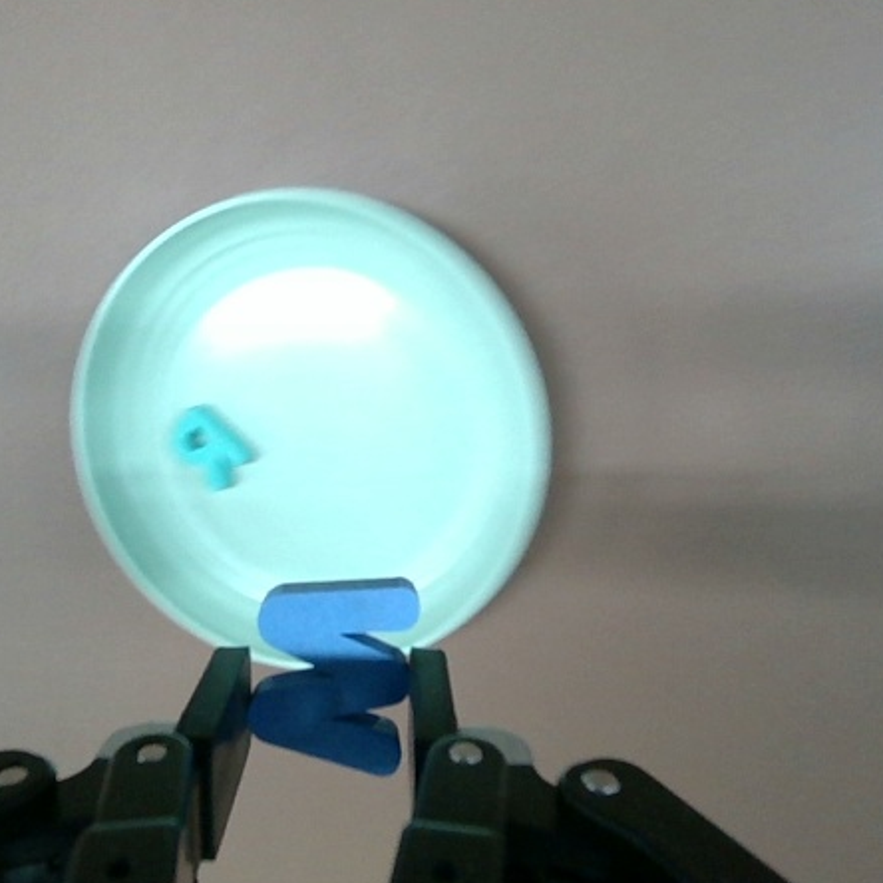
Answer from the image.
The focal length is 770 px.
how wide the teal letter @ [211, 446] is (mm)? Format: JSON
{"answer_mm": 25}
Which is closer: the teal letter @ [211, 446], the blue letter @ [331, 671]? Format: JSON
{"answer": "blue letter"}
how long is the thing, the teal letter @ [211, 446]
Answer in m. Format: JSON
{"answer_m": 0.036}
